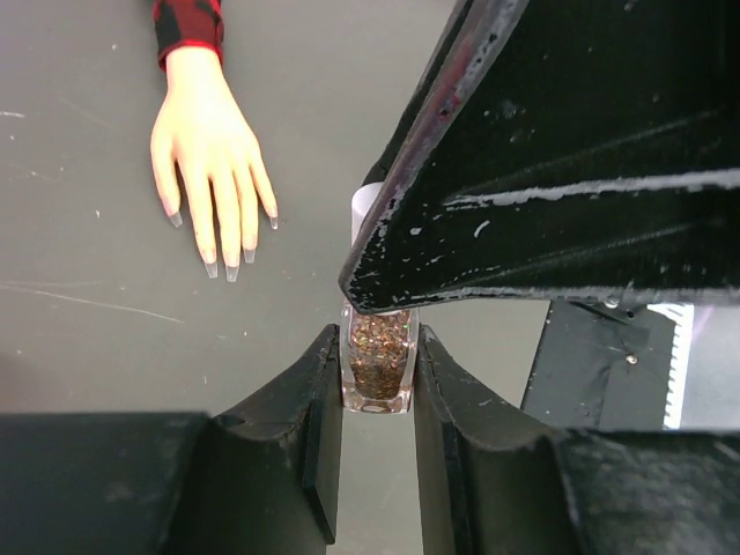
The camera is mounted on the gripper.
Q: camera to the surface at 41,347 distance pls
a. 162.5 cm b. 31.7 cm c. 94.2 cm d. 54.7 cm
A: b
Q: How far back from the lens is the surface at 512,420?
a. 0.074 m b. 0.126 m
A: a
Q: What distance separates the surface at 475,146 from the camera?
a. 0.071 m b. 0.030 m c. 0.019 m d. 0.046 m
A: a
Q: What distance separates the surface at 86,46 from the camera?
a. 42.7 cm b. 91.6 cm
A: a
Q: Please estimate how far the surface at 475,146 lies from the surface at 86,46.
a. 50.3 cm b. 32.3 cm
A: a
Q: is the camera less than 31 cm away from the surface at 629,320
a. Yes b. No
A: b
